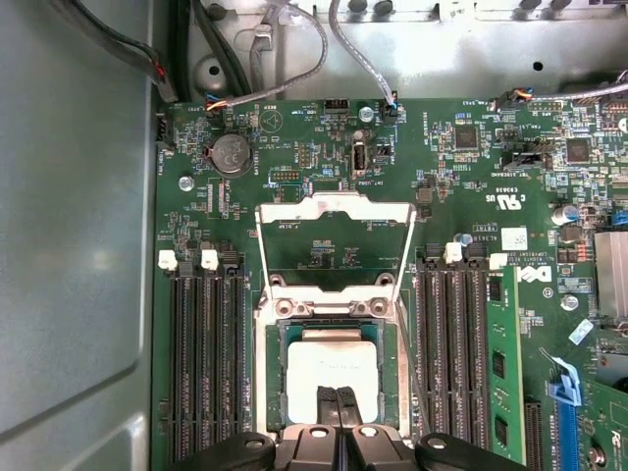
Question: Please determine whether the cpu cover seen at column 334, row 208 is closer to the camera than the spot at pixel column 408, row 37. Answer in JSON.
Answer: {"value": true}

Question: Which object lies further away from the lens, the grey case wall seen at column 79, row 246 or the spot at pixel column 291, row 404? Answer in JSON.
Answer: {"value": "spot at pixel column 291, row 404"}

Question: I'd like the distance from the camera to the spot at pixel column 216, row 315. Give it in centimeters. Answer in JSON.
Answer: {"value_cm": 19.4}

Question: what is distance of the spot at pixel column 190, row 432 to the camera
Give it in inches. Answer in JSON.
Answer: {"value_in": 7.5}

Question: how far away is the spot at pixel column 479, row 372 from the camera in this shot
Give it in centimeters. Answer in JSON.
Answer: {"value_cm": 18.9}

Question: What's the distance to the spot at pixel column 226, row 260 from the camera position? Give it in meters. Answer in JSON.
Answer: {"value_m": 0.182}

